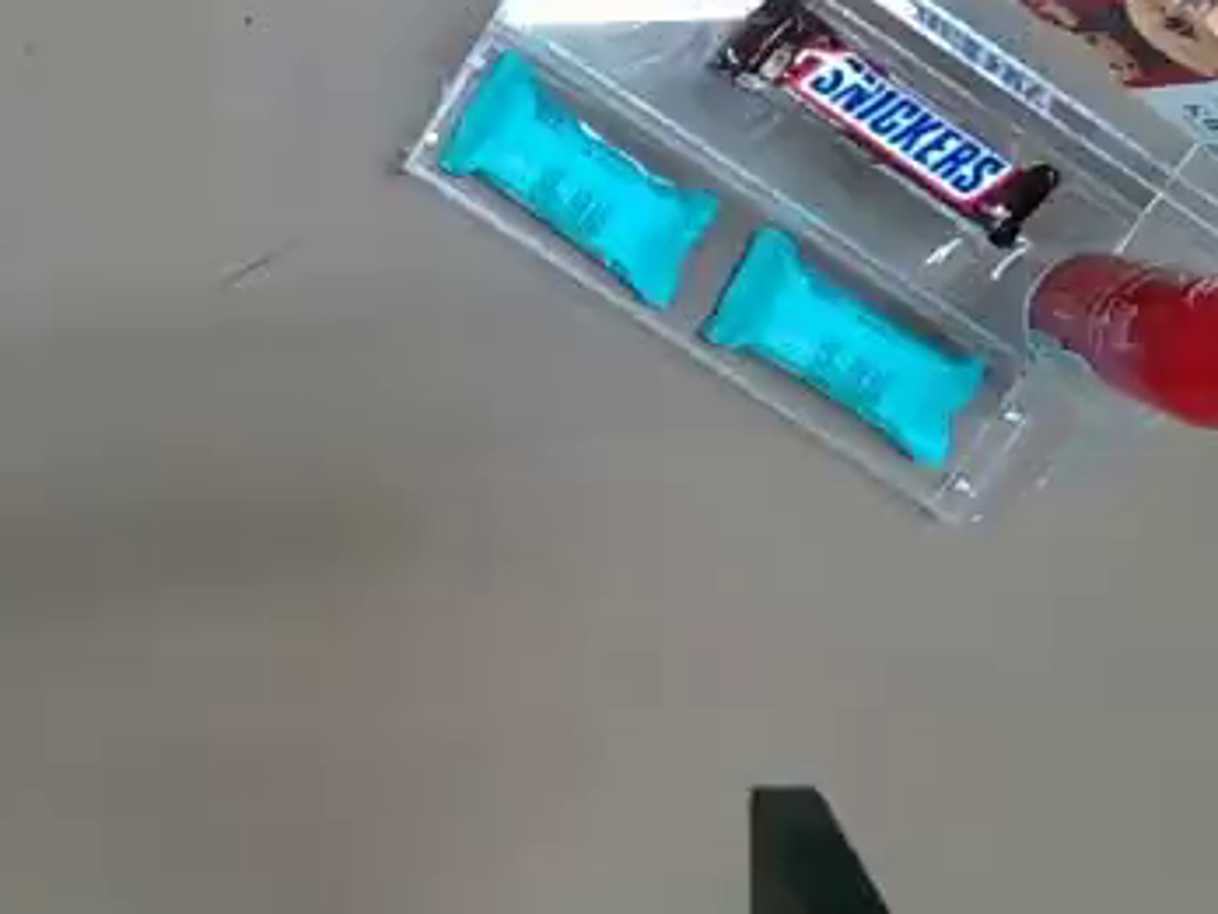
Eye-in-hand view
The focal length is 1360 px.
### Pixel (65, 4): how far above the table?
0.0 centimetres

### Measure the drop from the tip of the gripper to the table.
49.2 centimetres

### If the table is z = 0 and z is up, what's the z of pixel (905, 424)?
3.1 centimetres

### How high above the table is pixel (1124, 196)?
7.2 centimetres

